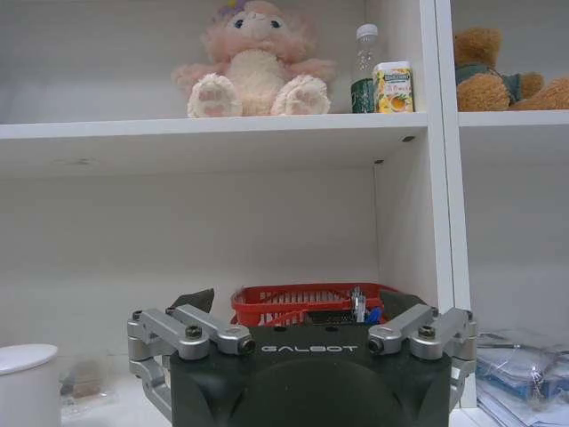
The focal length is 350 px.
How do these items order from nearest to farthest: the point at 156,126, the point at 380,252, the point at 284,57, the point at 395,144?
the point at 156,126 → the point at 395,144 → the point at 284,57 → the point at 380,252

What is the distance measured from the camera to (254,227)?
638 mm

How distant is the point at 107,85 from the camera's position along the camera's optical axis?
2.151 ft

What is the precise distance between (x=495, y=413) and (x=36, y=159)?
66.9 centimetres

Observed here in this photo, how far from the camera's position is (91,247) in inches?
24.87

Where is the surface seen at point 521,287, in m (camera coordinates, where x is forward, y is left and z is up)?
(0.642, -0.449, -0.134)

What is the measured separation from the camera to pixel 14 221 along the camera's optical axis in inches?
24.97

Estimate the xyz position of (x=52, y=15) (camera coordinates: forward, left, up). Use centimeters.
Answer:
(66.2, 43.6, 38.5)

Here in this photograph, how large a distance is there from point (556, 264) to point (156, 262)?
2.425ft

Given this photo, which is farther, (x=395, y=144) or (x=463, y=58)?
(x=463, y=58)

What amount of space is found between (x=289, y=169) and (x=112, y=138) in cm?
30.7

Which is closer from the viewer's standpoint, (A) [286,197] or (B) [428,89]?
(B) [428,89]

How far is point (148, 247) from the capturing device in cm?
63.3

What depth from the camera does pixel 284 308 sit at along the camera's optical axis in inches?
17.53

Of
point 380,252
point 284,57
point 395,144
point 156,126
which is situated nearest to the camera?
point 156,126

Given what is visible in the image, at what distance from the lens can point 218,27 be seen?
0.570 metres

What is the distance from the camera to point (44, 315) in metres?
0.623

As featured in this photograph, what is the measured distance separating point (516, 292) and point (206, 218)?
58.9cm

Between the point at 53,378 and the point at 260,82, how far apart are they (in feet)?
1.440

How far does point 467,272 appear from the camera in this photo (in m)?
0.403

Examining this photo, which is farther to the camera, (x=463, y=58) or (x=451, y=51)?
(x=463, y=58)

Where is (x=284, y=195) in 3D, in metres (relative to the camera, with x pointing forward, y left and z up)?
(0.643, -0.007, 0.038)

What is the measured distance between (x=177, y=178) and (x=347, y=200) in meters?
0.316
